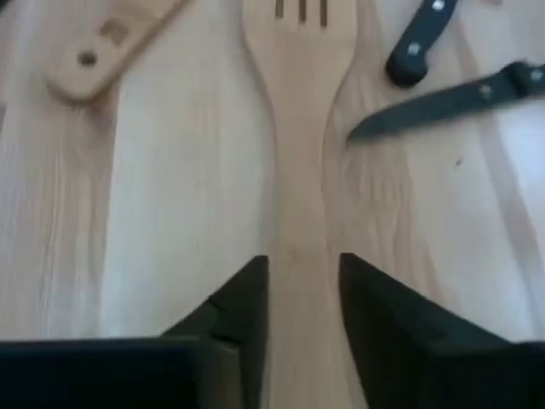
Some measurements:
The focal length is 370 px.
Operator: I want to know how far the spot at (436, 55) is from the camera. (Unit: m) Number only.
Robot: 0.209
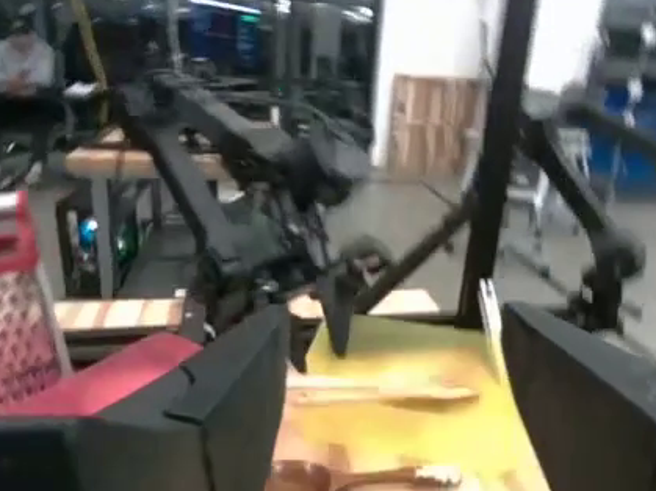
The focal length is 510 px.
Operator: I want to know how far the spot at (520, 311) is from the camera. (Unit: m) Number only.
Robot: 0.097
